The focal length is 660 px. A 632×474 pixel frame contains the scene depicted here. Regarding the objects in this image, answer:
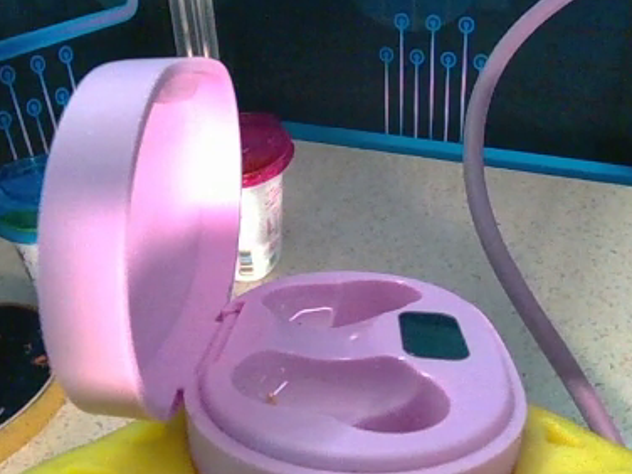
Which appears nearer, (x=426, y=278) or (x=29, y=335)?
(x=29, y=335)

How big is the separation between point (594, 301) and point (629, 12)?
309mm

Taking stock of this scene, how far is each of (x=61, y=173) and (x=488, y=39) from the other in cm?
67.3

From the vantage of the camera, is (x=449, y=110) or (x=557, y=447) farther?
(x=449, y=110)

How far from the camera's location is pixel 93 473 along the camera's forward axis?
7.5cm

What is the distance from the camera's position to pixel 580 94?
656 mm

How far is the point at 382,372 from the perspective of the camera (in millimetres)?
81

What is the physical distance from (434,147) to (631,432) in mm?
447

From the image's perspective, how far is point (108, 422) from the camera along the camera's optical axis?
39.9 centimetres

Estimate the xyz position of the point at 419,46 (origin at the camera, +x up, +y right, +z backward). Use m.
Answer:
(0.212, 0.115, -0.714)

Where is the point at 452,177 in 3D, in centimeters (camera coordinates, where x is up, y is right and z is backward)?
(6.1, 13.9, -65.6)

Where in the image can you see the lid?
(130, 234)

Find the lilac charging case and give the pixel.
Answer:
(355,419)

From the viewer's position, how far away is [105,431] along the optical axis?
15.50 inches

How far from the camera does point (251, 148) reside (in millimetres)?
468

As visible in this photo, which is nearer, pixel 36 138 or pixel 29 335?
pixel 29 335

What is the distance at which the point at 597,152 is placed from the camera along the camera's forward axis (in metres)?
0.676

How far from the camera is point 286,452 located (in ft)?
0.234
